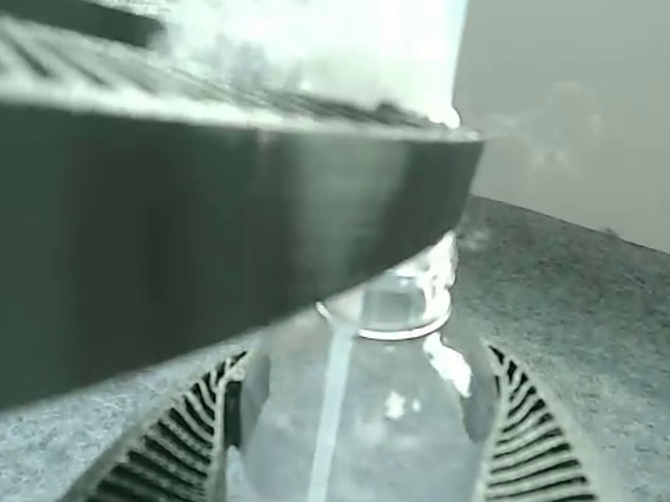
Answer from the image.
At what distance from the camera does the spot at x=620, y=104 appear?
(1) 684 mm
(2) 403 mm
=> 2
Could you work out the distance between the spot at x=38, y=14 and the spot at x=620, y=104?
(1) 235 mm
(2) 394 mm
(3) 141 mm
(4) 659 mm
=> 2
does the spot at x=579, y=45 sit further than 900 mm away from the lens
(1) No
(2) Yes
=> 1
What's the depth of the spot at x=455, y=465 in this frame?
(1) 103 mm
(2) 210 mm
=> 1
Who is nearer to the camera, the spot at x=38, y=14 or the spot at x=544, y=35?
(1) the spot at x=38, y=14
(2) the spot at x=544, y=35
=> 1
Taking 310 mm as the threshold, is the spot at x=580, y=124 beyond it from the camera?
(1) No
(2) Yes
=> 2
